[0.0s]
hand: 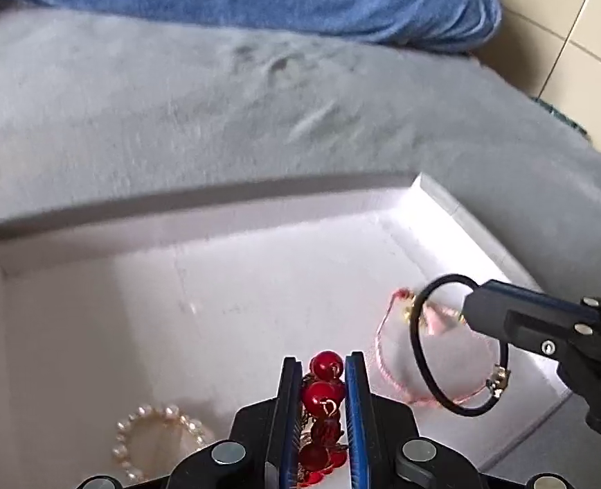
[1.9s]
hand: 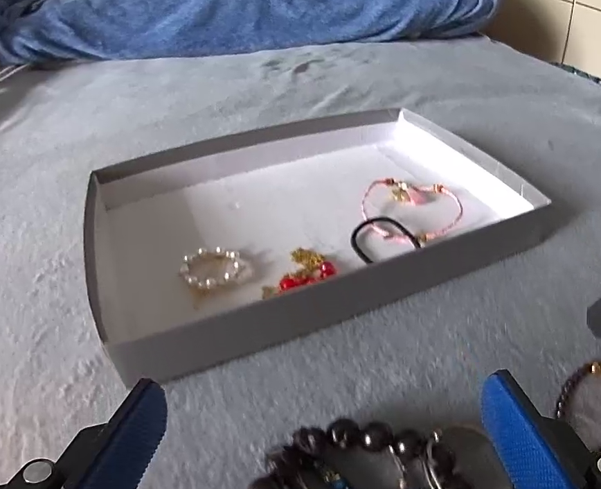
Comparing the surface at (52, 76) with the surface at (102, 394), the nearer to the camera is the surface at (102, 394).
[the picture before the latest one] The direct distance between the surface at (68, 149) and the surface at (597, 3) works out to one hundred fifty-nine centimetres.
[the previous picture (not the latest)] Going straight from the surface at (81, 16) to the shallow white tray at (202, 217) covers sixty-three centimetres.
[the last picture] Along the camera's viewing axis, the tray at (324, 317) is twenty-two centimetres out.
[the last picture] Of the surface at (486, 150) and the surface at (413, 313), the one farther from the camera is the surface at (486, 150).
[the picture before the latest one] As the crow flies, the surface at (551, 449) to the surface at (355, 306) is fourteen centimetres.
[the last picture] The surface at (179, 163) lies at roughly thirty-three centimetres from the camera.
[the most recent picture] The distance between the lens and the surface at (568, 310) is twenty-three centimetres.
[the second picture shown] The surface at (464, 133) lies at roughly forty-five centimetres from the camera.
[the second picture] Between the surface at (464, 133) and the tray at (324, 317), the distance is thirty-three centimetres.
